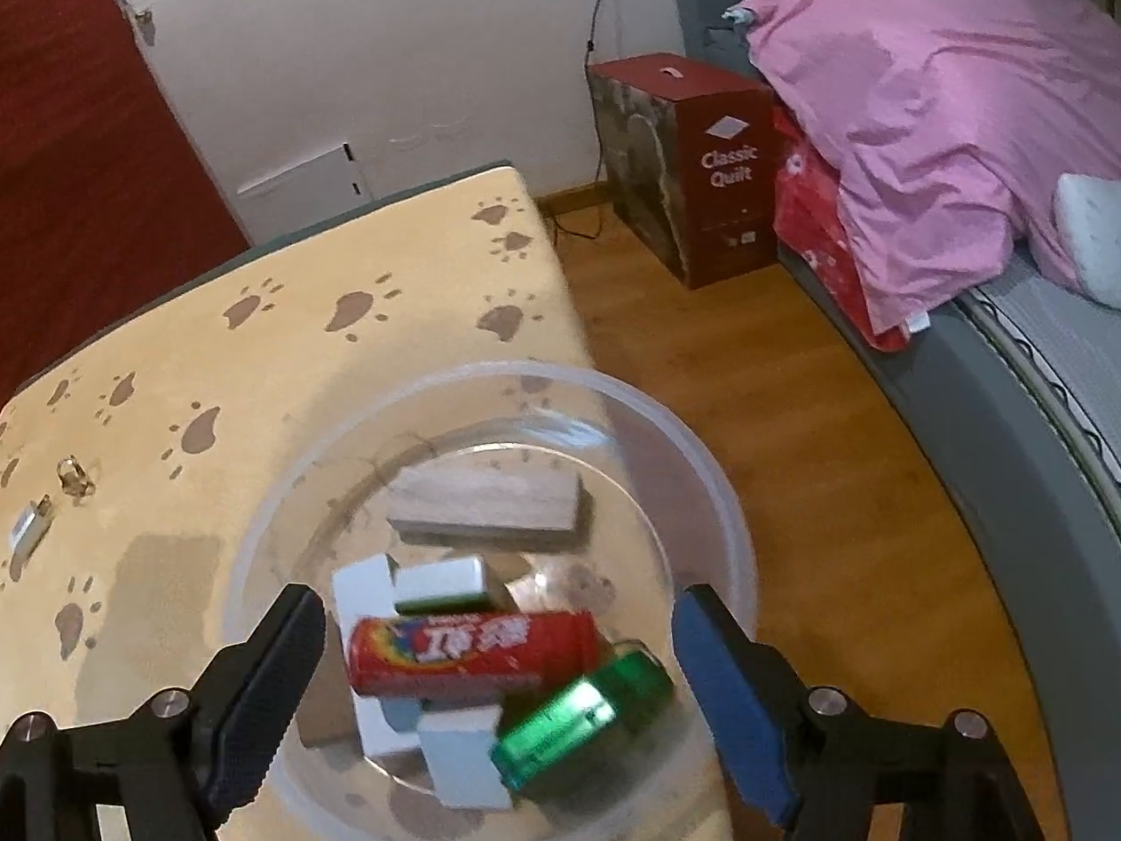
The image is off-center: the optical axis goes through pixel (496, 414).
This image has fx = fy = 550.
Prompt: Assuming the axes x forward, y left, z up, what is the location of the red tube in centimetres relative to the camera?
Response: (18.0, 1.2, -7.4)

